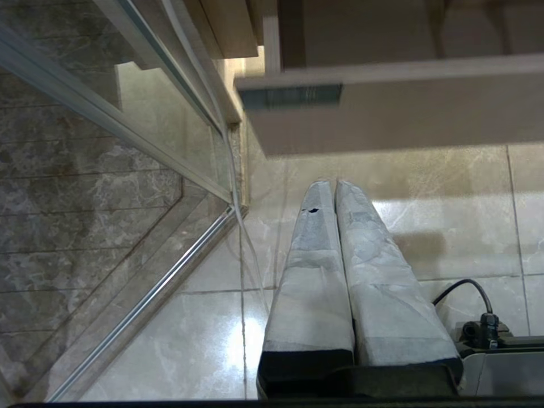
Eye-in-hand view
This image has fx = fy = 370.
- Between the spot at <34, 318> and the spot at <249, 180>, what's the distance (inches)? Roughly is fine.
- Just about 19 in.
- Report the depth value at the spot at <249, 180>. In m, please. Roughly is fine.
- That's 0.77 m.
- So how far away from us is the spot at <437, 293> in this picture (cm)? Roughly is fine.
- 71 cm, roughly.
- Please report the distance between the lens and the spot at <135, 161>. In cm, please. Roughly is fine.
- Close to 76 cm.
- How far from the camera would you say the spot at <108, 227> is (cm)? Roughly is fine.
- Estimated at 74 cm.
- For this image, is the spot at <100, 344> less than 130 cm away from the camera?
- Yes.
